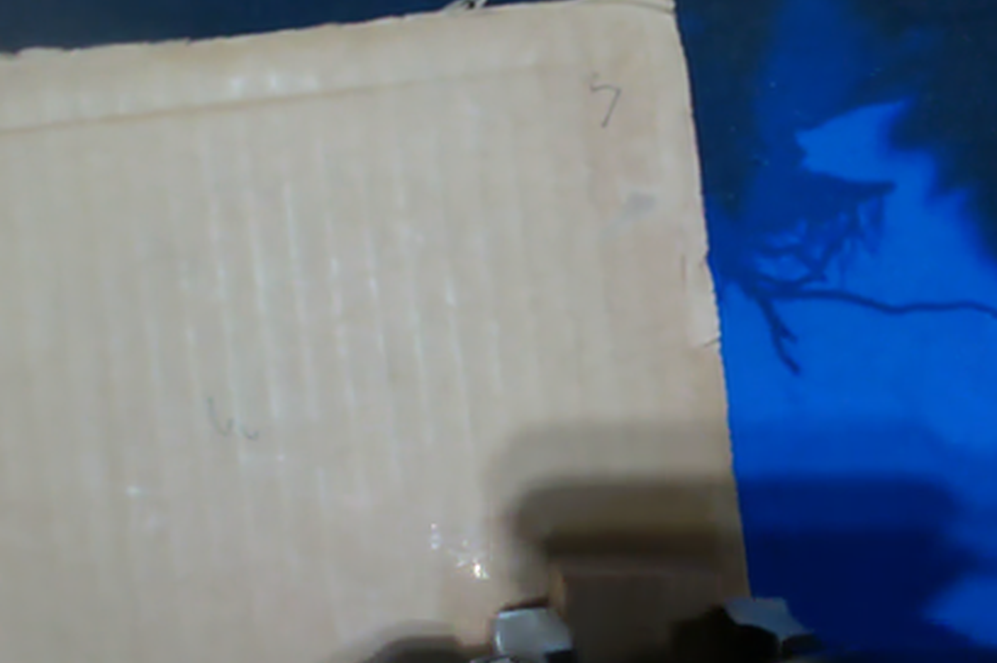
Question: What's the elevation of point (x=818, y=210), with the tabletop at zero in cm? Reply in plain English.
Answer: It's 0.0 cm up.

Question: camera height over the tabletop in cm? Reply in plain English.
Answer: It's 23.5 cm up.

